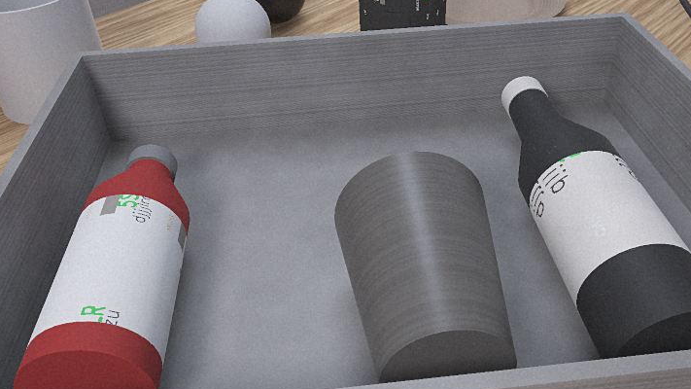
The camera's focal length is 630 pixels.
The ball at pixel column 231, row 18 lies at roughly 52.9 centimetres from the camera.
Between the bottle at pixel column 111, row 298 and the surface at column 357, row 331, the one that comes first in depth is the bottle at pixel column 111, row 298.
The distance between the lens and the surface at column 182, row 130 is 48.3 centimetres.
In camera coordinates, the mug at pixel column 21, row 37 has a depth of 47.1 centimetres.
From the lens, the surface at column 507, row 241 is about 37.5 centimetres away.
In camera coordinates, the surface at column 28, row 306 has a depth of 33.7 centimetres.
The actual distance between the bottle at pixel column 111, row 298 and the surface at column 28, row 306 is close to 8.4 centimetres.
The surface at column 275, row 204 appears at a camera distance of 41.5 centimetres.
